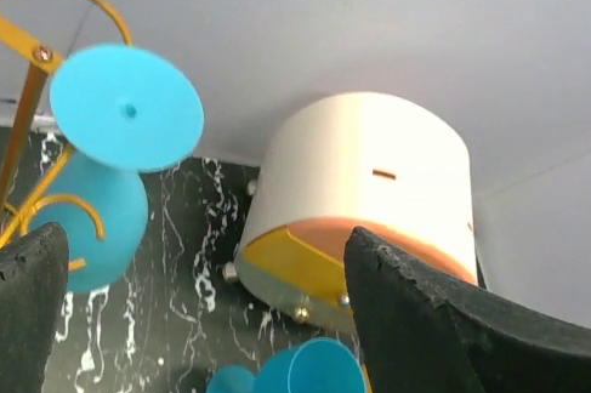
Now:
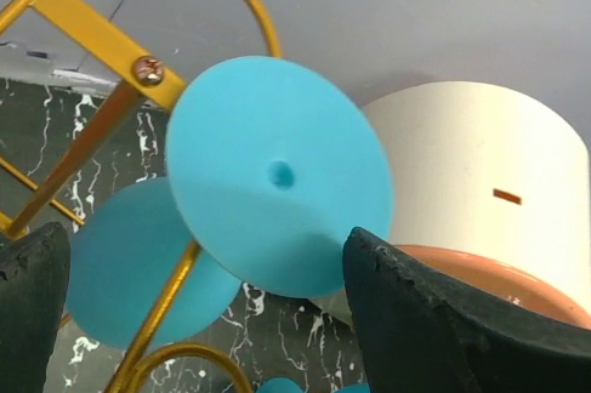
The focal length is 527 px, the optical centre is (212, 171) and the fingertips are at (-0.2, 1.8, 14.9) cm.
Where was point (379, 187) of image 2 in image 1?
[193, 117]
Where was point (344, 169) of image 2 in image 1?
[165, 105]
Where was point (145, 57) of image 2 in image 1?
[40, 46]
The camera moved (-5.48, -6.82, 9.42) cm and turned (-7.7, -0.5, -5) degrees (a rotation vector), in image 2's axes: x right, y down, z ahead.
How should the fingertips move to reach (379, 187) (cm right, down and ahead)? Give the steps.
Same point in image 1: (193, 117)
Lens distortion: small
With the camera's turn undone = (193, 117) rotated by (7.7, 0.5, 5) degrees = (205, 43)
Parallax in x = 205 − 379 = -174 px
Pixels from centre = 205 − 212 = -7 px
Depth = (focal length × move right − pixels from centre × move ahead) / parallax = (527 × (-5.48) − (-7) × 9.42) / (-174) = (-2887.96 − (-65.94)) / (-174) = -2822.02 / (-174) = 16.2 cm
Right of the camera = (x − centre x) × depth / focal length = (379 − 212) × 16.2 / 527 = 5.1 cm
Down from the camera = (y − centre y) × depth / focal length = (187 − 171) × 16.2 / 527 = 0.5 cm
From the fingertips = (right, down, depth) − fingertips = (5.1, 0.5, 16.2) − (-0.2, 1.8, 14.9) = (5.3, -1.3, 1.3) cm
If I closed now, would that point be between the fingertips? no
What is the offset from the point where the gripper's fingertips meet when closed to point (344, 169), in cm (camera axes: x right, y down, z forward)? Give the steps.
Same point in image 1: (165, 105)
Lens distortion: small
With the camera's turn undone = (165, 105) rotated by (7.7, 0.5, 5) degrees = (178, 28)
Parallax in x = 178 − 344 = -166 px
Pixels from centre = 178 − 212 = -34 px
Depth = (focal length × move right − pixels from centre × move ahead) / parallax = (527 × (-5.48) − (-34) × 9.42) / (-166) = (-2887.96 − (-320.28)) / (-166) = -2567.68 / (-166) = 15.5 cm
Right of the camera = (x − centre x) × depth / focal length = (344 − 212) × 15.5 / 527 = 3.9 cm
Down from the camera = (y − centre y) × depth / focal length = (169 − 171) × 15.5 / 527 = -0.1 cm
From the fingertips = (right, down, depth) − fingertips = (3.9, -0.1, 15.5) − (-0.2, 1.8, 14.9) = (4.1, -1.9, 0.6) cm
If I closed now, would that point be between the fingertips? no
